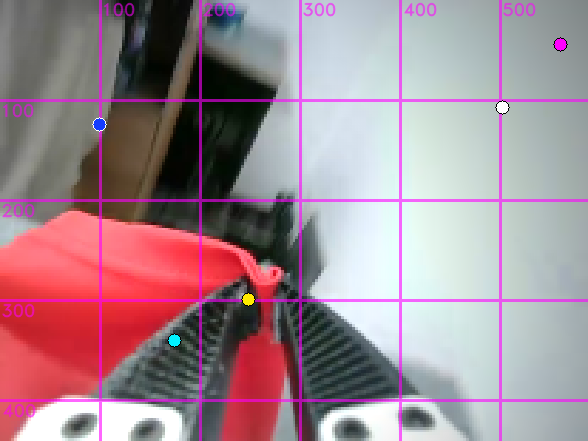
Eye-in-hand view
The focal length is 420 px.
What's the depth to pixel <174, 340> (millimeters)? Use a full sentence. The estimated depth of pixel <174, 340> from the camera is 95 mm.
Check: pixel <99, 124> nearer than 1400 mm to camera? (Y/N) Y.
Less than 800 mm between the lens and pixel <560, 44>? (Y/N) Y.
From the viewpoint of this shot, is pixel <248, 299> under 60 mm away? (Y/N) N.
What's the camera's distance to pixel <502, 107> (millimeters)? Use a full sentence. The depth of pixel <502, 107> is 490 mm.
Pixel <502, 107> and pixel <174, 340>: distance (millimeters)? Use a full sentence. The straight-line distance between pixel <502, 107> and pixel <174, 340> is 506 mm.
